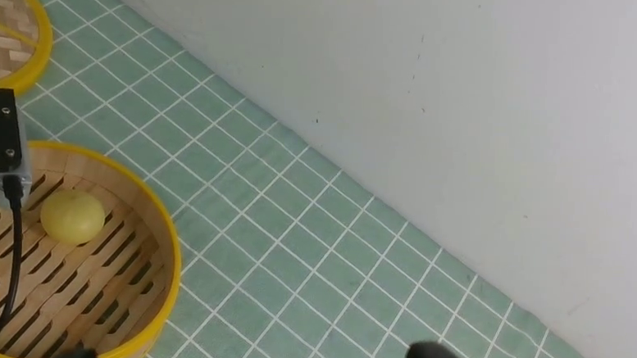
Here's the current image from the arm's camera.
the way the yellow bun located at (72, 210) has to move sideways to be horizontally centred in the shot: right.
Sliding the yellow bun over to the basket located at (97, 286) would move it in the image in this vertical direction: down.
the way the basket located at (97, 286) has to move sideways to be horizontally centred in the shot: right.
